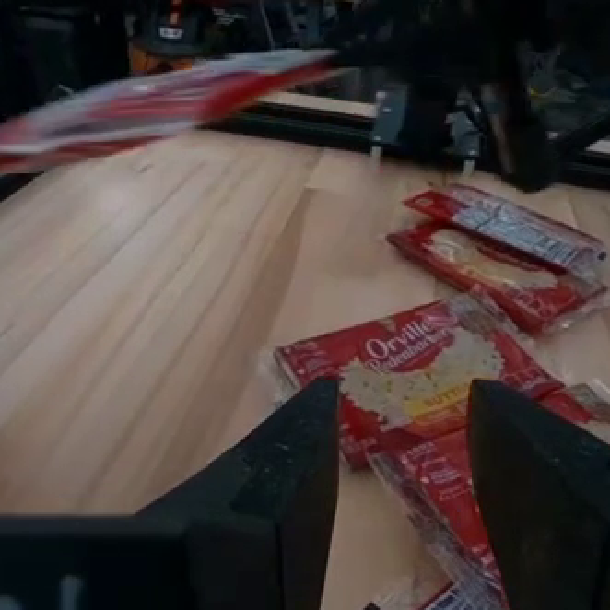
how much to nudge the hand left or right for the packet at (544, 297)
Report lengths in centimeters.
Roughly 13.1 cm to the right.

Please find the distance between the red bag at (404, 360) and the gripper's fingertips. Report lengths in centimeters.
28.2 cm away.

Give the along-axis distance from the fingertip plane to the packet at (544, 297). Report lengths in centimeters.
33.5 cm along the approach axis.

